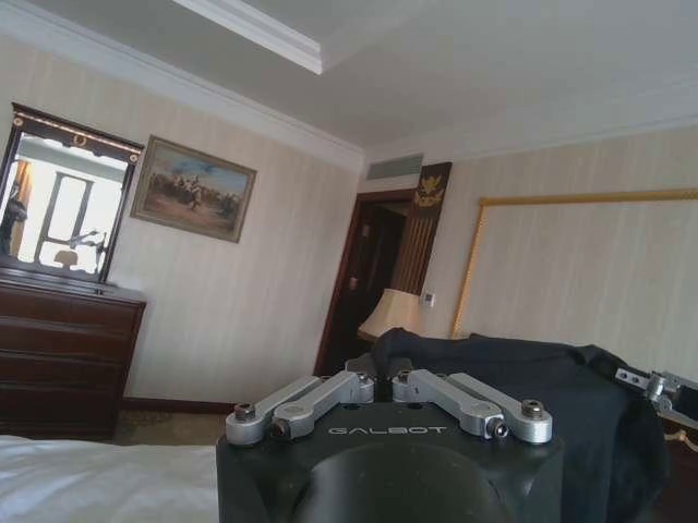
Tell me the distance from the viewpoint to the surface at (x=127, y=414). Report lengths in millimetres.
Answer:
3064 millimetres.
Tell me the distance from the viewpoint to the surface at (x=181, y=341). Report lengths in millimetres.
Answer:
3314 millimetres.
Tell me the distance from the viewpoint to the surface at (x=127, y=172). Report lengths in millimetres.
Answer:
2968 millimetres.
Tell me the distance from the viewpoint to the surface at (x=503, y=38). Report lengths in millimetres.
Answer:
1889 millimetres.
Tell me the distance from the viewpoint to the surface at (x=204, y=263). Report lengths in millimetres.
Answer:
3342 millimetres.
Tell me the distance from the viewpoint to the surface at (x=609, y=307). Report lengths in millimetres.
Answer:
1876 millimetres.
